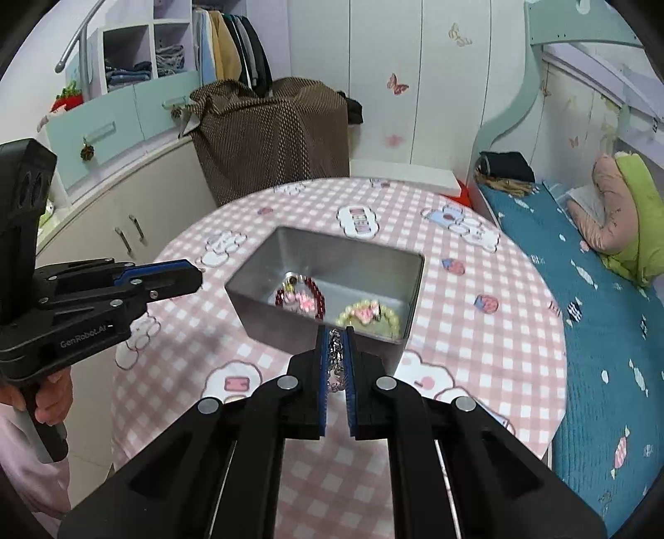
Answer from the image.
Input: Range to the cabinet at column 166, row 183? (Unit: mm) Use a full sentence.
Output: The camera is separated from the cabinet at column 166, row 183 by 751 mm.
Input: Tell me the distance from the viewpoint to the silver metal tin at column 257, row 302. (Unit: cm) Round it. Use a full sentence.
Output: The silver metal tin at column 257, row 302 lies at roughly 18 cm from the camera.
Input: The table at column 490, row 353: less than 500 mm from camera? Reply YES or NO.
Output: YES
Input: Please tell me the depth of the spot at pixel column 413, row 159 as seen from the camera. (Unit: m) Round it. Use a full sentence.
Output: The distance between the lens and the spot at pixel column 413, row 159 is 1.40 m.
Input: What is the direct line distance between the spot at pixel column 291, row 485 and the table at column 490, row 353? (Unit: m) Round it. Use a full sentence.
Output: A string stretched from the spot at pixel column 291, row 485 to the table at column 490, row 353 would measure 0.21 m.
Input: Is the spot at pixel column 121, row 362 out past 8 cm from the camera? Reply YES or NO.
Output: YES
